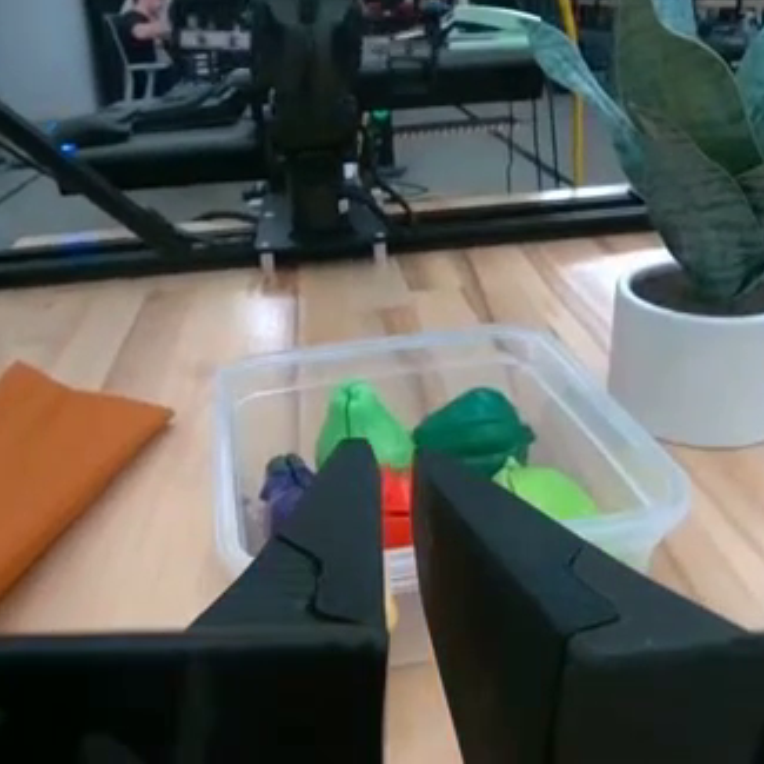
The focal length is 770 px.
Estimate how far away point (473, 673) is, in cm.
7.5
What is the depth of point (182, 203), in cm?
106.7
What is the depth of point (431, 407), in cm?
39.3
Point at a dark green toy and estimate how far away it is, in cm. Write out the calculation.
Pixel: (473, 431)
Edges: (438, 411), (527, 449)
Size in the image = sqrt((527 - 438)^2 + (449 - 411)^2) = 97 px
Actual size ≈ 4.5 cm
Depth = focal length * actual size / size in the image = 770 * 4.5 / 97 = 35.7 cm
